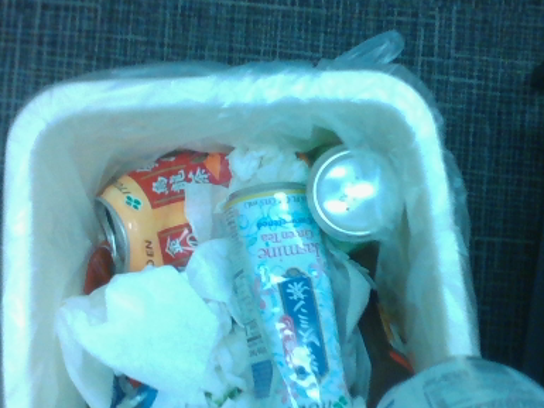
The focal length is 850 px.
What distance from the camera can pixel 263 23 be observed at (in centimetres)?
93.0

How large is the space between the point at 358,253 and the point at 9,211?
218 mm

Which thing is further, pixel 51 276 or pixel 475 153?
pixel 475 153

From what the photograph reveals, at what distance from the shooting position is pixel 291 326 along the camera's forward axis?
1.707 ft

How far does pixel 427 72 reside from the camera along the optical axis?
36.13 inches

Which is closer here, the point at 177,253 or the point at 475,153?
the point at 177,253

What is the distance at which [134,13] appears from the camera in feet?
3.112

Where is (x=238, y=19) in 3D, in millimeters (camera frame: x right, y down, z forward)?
(-36, -200, 934)

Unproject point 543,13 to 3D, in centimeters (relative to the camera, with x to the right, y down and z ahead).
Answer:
(29.3, -20.7, 91.3)

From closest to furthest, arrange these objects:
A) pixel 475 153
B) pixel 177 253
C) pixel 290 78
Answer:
1. pixel 290 78
2. pixel 177 253
3. pixel 475 153

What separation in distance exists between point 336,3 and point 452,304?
54.8 cm

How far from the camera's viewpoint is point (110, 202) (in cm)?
57.2

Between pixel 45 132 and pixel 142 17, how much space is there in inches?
19.79

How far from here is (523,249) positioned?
89.6 centimetres

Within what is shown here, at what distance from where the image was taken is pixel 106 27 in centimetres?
95.1

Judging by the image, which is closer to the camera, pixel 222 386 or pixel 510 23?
pixel 222 386

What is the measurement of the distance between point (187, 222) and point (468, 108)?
17.55 inches

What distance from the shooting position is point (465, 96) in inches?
35.97

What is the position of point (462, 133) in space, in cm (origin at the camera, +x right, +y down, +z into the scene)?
(20.6, -7.7, 91.3)

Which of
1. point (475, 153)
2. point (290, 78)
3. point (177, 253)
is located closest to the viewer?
point (290, 78)

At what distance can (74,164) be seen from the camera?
52.5cm

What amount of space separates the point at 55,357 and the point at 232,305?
112 mm

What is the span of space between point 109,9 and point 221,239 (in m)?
0.475
